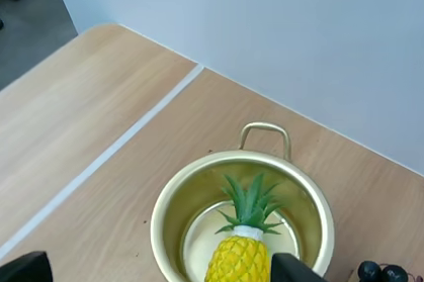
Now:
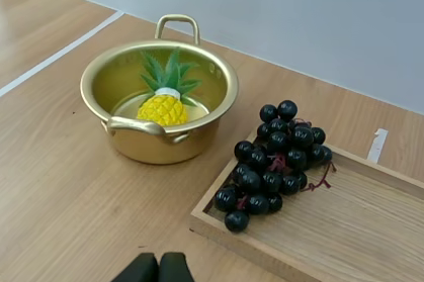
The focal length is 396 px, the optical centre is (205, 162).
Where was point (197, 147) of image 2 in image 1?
out of view
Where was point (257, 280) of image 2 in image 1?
out of view
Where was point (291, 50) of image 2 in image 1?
[404, 147]
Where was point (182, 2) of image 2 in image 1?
[272, 71]
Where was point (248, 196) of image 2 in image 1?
out of view
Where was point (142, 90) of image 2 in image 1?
[219, 199]
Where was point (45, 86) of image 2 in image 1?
[116, 179]
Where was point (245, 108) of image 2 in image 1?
[339, 227]
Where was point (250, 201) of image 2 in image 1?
out of view
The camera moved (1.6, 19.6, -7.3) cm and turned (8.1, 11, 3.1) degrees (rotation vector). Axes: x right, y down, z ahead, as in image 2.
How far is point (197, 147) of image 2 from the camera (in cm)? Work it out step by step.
Match in image 1: out of view, so can't triangulate
Depth: about 42.5 cm
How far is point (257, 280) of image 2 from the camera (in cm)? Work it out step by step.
Match in image 1: out of view, so can't triangulate
Depth: about 34.6 cm
